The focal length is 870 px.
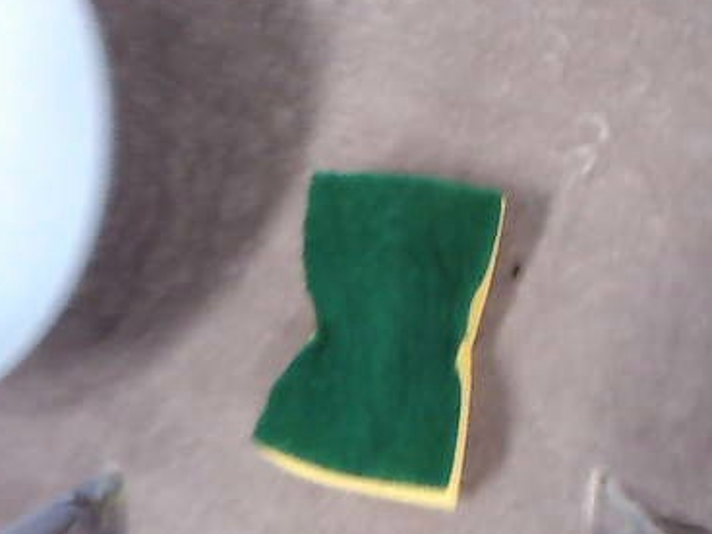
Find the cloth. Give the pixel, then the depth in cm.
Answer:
(382, 335), 27.2 cm

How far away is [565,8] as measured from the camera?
0.328 m

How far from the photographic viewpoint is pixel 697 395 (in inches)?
10.74

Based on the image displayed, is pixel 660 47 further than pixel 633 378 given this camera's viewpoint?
Yes

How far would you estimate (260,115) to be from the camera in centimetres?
35.0

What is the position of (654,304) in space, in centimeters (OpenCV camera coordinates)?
(9.8, 1.2, 28.5)

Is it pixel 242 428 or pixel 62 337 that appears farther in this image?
pixel 62 337

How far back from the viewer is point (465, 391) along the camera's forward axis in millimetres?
270

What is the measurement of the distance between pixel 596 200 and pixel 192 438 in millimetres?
167

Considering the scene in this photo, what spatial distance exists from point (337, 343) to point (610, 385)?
90mm

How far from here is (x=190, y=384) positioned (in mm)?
324

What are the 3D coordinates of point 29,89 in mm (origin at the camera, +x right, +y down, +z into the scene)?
(-116, -62, 316)

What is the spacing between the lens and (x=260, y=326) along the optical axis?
0.323m

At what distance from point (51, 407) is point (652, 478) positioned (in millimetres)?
222

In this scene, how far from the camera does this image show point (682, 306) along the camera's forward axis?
0.927 feet

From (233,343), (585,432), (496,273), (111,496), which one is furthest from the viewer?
(233,343)

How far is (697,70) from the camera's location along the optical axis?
30.6 centimetres

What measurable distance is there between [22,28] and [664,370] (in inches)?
9.76
